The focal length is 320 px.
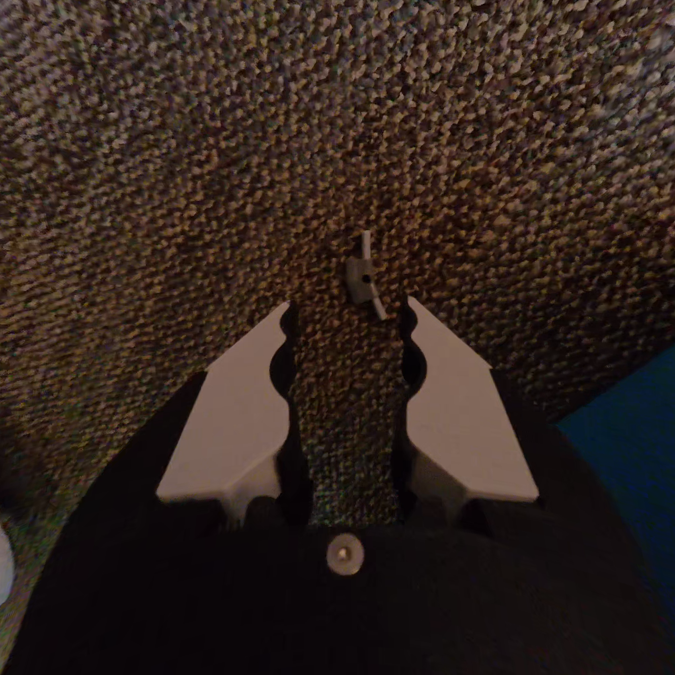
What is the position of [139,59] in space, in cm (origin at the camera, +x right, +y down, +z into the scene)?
(-10.8, -15.2, 17.7)

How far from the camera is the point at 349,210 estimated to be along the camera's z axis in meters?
0.185

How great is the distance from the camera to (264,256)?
0.670ft

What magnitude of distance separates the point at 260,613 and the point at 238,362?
0.062 metres

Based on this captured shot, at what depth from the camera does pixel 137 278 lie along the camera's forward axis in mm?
226

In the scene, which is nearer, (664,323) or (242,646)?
(242,646)

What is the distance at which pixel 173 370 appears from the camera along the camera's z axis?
0.814ft

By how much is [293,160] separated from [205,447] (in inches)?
6.53

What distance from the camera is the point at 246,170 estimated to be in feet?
0.617

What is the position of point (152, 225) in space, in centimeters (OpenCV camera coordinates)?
(-11.8, -7.2, 21.0)

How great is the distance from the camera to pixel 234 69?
0.560ft

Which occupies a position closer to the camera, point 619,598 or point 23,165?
point 619,598

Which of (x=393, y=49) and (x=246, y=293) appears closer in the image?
(x=393, y=49)

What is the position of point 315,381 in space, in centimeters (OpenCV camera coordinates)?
(-1.5, 3.2, 23.0)

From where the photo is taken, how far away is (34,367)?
27.1 cm

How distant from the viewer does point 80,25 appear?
0.177 m

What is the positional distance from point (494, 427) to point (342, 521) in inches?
9.50

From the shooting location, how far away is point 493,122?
6.20 inches

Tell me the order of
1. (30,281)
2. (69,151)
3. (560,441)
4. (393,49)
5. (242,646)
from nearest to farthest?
(242,646) → (560,441) → (393,49) → (69,151) → (30,281)

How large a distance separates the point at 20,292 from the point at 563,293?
37.0cm

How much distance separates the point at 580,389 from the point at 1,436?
47.6 centimetres

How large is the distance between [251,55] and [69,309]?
8.39 inches

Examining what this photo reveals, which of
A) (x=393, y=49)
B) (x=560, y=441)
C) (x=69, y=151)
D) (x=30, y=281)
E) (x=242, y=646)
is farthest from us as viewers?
(x=30, y=281)
